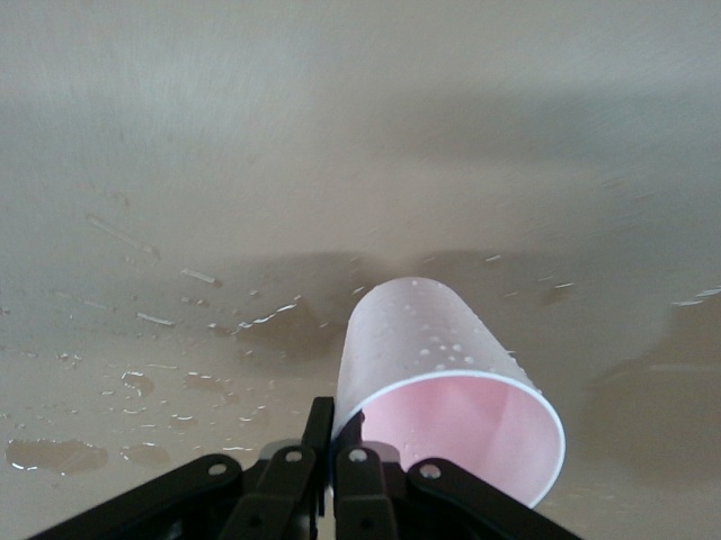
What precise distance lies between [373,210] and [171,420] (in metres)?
0.198

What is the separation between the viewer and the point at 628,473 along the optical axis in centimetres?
30.4

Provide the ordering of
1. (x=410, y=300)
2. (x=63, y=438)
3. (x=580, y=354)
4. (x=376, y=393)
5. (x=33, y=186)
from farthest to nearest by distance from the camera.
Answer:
(x=63, y=438) → (x=580, y=354) → (x=33, y=186) → (x=410, y=300) → (x=376, y=393)

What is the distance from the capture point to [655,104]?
217 mm

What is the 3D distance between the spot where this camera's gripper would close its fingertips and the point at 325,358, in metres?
0.111

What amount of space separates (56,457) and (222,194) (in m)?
0.235

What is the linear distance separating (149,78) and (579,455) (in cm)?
34.9

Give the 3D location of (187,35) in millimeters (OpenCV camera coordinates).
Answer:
(-86, -116, 210)

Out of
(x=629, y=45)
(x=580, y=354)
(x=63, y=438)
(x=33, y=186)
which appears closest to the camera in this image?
(x=629, y=45)

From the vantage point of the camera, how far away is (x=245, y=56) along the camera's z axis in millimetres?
213

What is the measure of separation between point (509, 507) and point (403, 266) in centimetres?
16.4

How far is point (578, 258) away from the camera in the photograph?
248 mm

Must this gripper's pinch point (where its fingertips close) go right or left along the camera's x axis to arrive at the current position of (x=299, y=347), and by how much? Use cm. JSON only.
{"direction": "left", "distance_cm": 3.0}

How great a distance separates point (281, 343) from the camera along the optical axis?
0.271 metres

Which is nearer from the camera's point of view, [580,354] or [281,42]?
[281,42]

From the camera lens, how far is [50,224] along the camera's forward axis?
24.6 cm

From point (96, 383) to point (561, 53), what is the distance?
1.095ft

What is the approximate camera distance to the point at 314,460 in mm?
120

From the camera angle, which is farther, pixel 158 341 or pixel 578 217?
pixel 158 341

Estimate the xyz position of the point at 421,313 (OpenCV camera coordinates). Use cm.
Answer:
(2.1, 1.4, 16.2)

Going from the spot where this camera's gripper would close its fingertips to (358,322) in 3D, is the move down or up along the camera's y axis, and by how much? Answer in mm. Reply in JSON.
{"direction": "up", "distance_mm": 42}

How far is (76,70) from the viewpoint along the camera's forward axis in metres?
0.216

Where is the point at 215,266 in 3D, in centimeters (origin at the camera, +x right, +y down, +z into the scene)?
(-8.6, -0.5, 25.3)

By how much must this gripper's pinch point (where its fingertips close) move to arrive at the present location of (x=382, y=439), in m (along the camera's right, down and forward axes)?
(0.019, 0.011, 0.030)

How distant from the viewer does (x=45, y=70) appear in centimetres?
21.7

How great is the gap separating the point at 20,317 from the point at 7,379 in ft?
0.165

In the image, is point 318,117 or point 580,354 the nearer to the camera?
point 318,117
